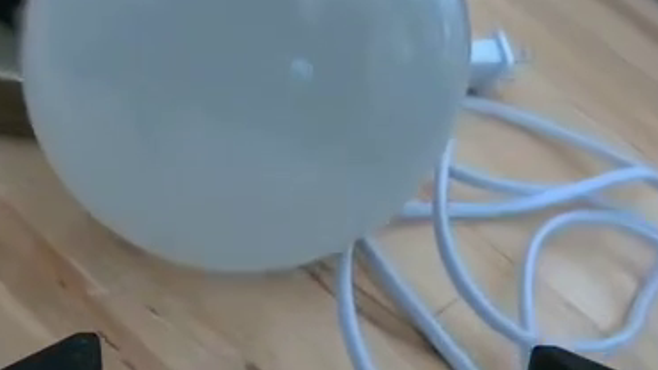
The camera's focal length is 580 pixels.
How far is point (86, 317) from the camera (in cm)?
14.3
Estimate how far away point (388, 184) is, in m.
0.133
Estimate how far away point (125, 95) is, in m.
0.114
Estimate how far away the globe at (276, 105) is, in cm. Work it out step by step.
Actual size ≈ 9.2 cm
Edge pixels: (27, 105), (457, 105)
Apparent size = 457 - 27 = 430 px
Depth = focal length × actual size / apparent size = 580 × 9.2 / 430 = 12.4 cm
